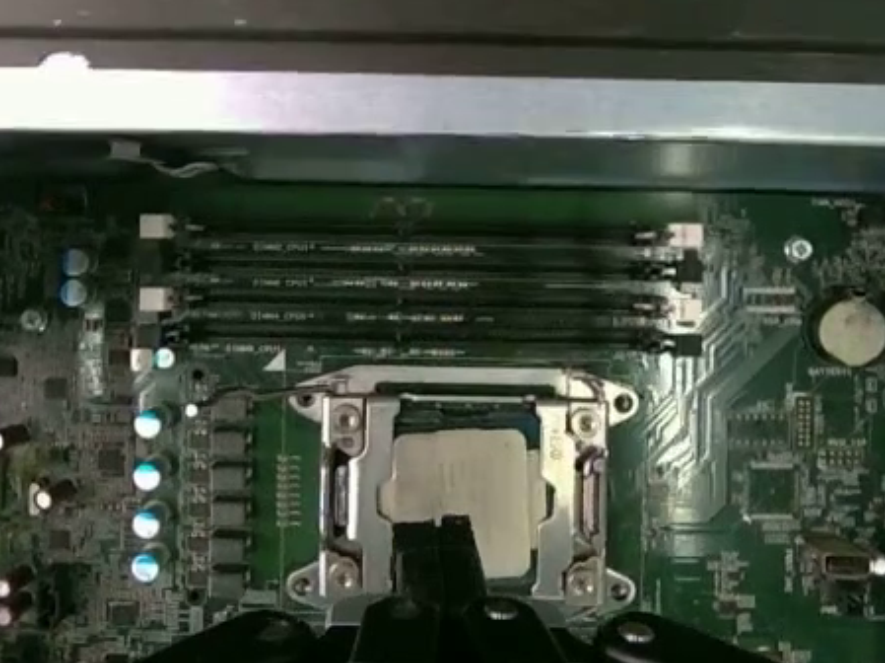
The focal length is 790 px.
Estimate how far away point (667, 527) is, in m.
0.23
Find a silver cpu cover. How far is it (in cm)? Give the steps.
Position in the image: (535, 498)
Endpoints: (322, 488), (604, 493)
Size in pixels = sqrt((604 - 322)^2 + (493 - 488)^2) = 282 px
True size ≈ 8.1 cm
Depth = focal length * true size / size in pixels = 790 * 8.1 / 282 = 22.7 cm
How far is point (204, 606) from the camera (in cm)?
23.1
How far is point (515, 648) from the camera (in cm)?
10.2
